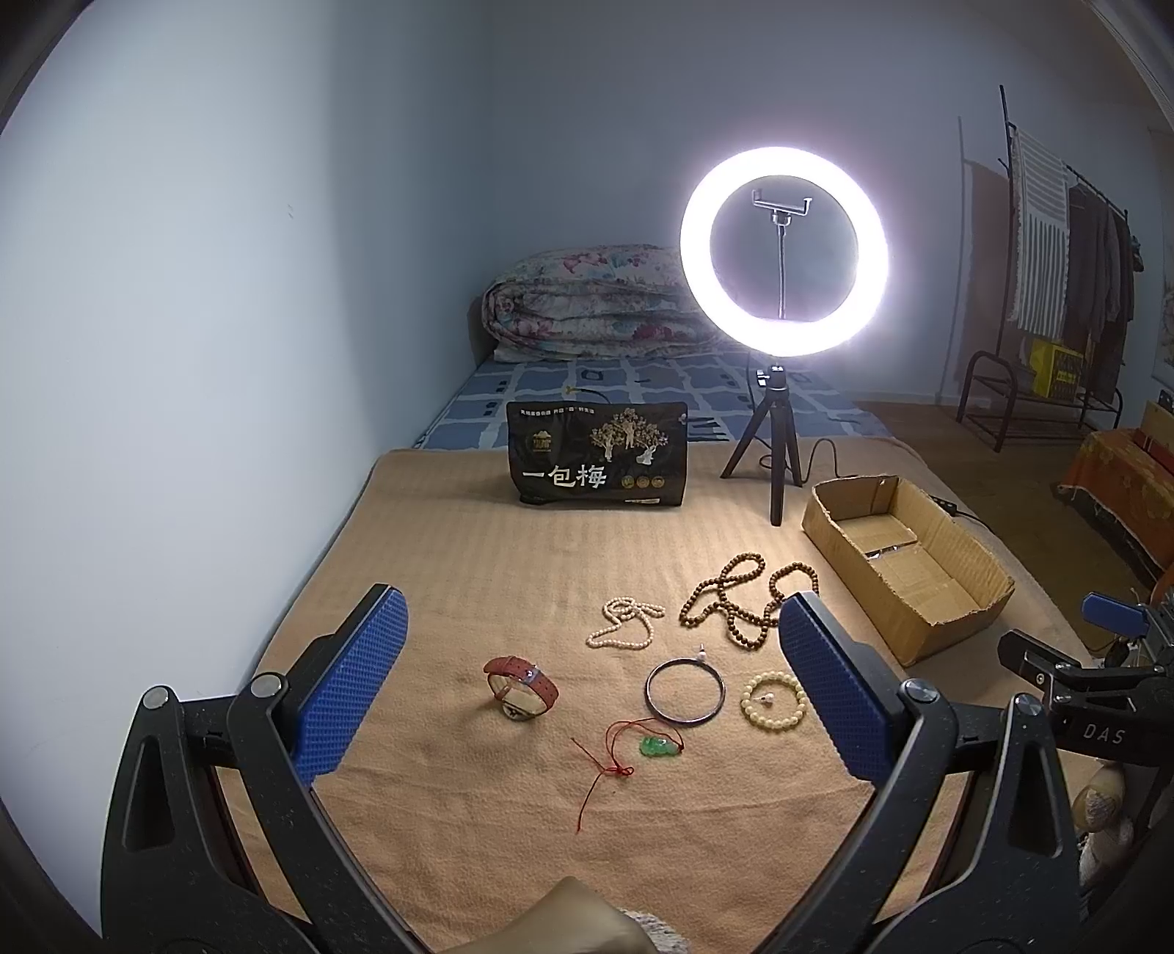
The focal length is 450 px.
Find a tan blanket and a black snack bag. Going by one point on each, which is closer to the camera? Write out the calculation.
Tan blanket: at (454, 803), depth ≈ 26.1 cm
Black snack bag: at (569, 452), depth ≈ 59.8 cm
Compare the depths: 26.1 < 59.8
Closer to the camera: tan blanket
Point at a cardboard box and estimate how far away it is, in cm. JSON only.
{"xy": [927, 584], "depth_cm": 41.7}
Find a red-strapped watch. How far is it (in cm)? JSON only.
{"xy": [515, 674], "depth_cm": 31.9}
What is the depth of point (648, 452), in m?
0.586
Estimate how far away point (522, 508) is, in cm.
61.9
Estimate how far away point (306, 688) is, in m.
0.066
